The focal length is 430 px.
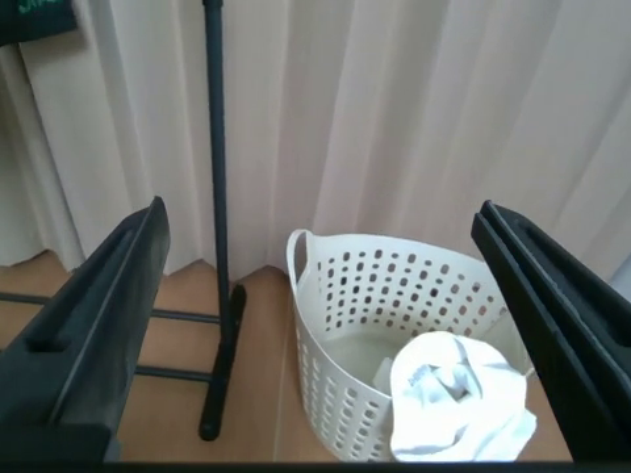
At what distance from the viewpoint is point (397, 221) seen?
1.068 metres

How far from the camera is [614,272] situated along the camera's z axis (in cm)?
119.3

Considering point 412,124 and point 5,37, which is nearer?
point 5,37

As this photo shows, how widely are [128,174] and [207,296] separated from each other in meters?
0.387

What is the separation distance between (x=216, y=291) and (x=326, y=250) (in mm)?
444

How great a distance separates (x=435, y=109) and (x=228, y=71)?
43.3cm

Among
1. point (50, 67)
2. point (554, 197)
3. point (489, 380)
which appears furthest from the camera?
point (554, 197)

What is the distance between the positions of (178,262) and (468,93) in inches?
32.89

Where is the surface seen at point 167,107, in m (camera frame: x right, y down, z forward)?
(-0.328, -0.286, 0.910)

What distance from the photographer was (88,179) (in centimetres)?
99.5

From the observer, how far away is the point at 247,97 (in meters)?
0.874

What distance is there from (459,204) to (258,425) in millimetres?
697

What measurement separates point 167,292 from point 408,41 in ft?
2.798

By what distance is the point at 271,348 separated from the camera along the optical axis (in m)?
1.051

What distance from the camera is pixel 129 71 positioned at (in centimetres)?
82.2

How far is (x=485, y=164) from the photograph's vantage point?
99.1cm

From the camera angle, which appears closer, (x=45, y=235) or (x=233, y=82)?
(x=233, y=82)

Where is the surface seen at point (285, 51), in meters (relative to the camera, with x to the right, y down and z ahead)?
(-0.064, -0.385, 0.874)

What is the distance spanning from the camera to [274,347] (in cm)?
105.5

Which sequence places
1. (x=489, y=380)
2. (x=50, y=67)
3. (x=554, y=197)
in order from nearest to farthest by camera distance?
(x=489, y=380)
(x=50, y=67)
(x=554, y=197)

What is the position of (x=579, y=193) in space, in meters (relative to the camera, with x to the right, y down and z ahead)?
(0.628, -0.102, 1.041)

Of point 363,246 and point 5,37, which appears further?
point 363,246

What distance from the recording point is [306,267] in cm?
82.9
